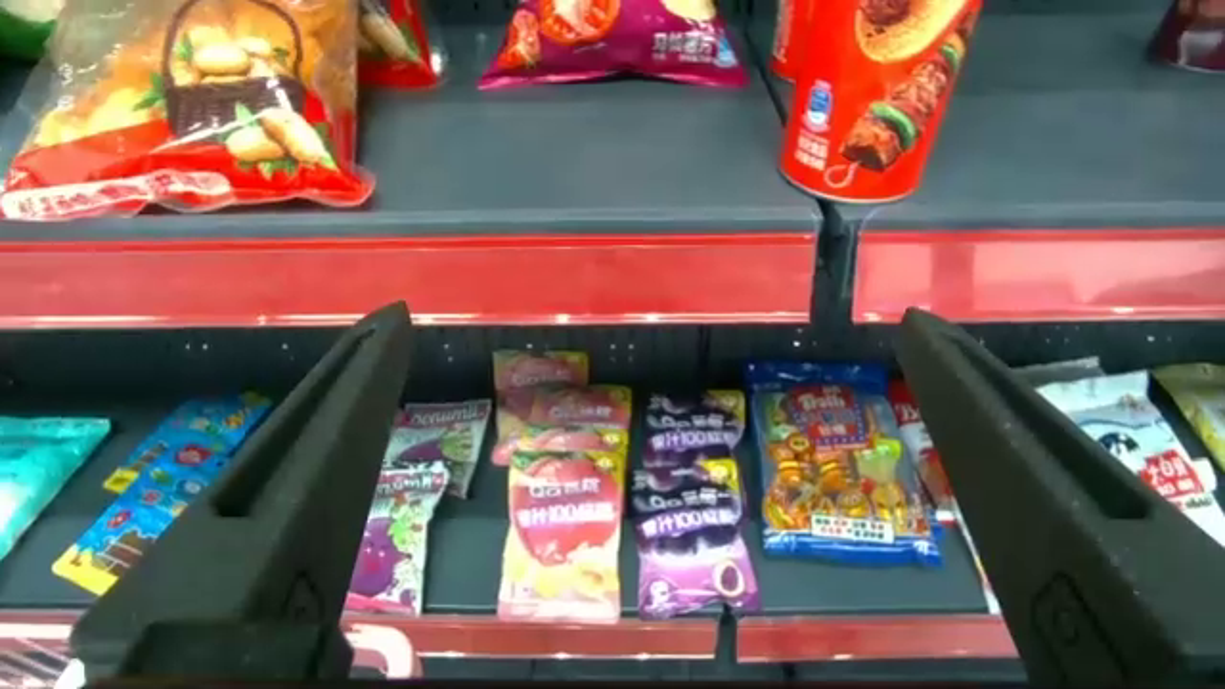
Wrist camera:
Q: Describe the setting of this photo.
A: It shows dark store-style shelves with red front edges, stocked with packaged snacks.
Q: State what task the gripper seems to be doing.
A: The open gripper seems to be reaching toward a shelf of packaged snacks, perhaps to pick one up or restock it.
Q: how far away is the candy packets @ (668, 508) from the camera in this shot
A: 62.2 centimetres
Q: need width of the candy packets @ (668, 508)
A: 11.1 centimetres
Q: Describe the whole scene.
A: Two dark gripper fingers frame a lower shelf holding colorful snack packets, including pink, purple and blue ones. The shelf above holds larger snack bags and a red canister. Red strips run along the front edges of the shelves.
